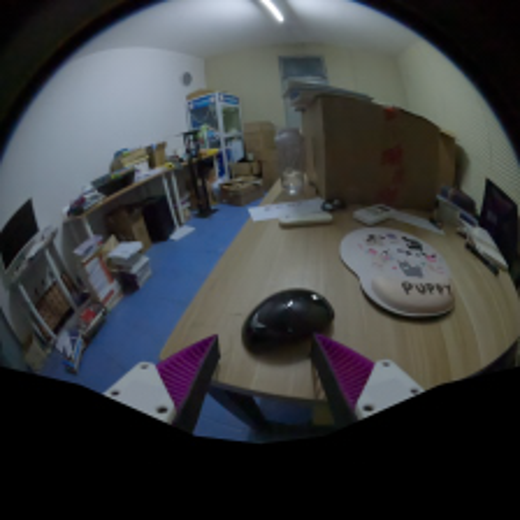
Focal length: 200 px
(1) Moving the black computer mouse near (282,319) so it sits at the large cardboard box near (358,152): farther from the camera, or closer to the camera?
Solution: farther
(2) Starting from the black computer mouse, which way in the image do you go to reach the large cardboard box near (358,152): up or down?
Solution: up
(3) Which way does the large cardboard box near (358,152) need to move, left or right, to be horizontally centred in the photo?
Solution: left
